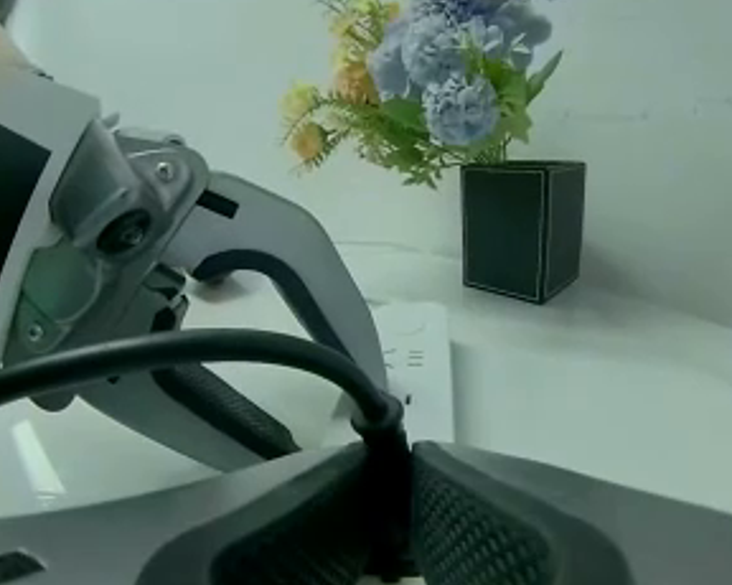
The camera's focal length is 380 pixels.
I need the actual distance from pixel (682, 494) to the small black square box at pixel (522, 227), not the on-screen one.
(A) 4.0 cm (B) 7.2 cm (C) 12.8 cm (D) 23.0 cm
D
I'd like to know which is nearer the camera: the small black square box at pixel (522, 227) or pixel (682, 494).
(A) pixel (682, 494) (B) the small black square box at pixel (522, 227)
A
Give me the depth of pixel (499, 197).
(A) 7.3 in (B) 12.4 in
B
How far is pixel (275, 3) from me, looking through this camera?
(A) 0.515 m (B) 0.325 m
A
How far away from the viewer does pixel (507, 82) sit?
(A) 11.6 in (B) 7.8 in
B
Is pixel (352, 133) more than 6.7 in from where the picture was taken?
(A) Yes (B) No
A
